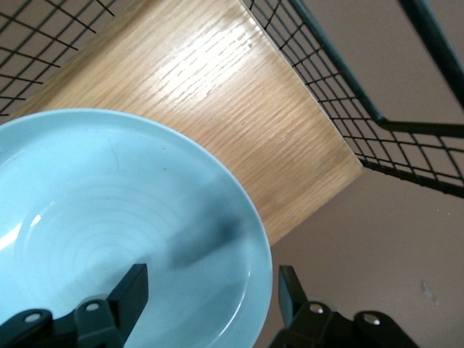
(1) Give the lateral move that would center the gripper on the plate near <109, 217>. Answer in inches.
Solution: left by 2.3 inches
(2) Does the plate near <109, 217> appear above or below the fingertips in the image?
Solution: above
